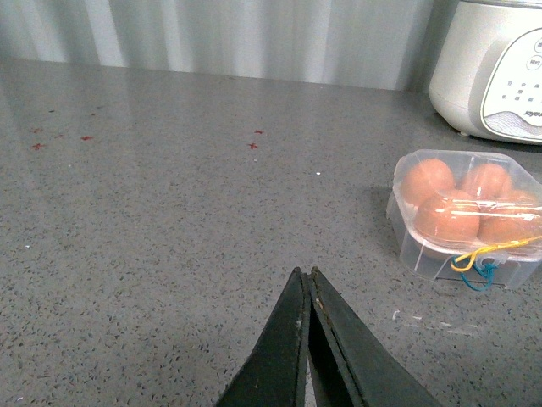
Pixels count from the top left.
Depth difference? the spot at pixel <277, 56> vs. the spot at pixel <89, 335>.
Roughly 49.3 centimeters

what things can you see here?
there's a clear plastic container of brownish-orange eggs, a white appliance with buttons, some small red marks on a speckled grey surface, and the dark gripper tips.

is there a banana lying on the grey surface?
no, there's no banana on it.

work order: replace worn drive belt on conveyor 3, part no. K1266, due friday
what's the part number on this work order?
the part number is K1266.

The box near <465, 216> is how far from the camera?
Roughly 23.0 centimeters

Is the spot at pixel <99, 133> more than 20 centimeters from where the picture was taken? True or false?
True

depth of the spot at pixel <50, 224>
Roughly 28.2 centimeters

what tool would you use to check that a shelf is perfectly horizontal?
a spirit level

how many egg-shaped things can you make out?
four

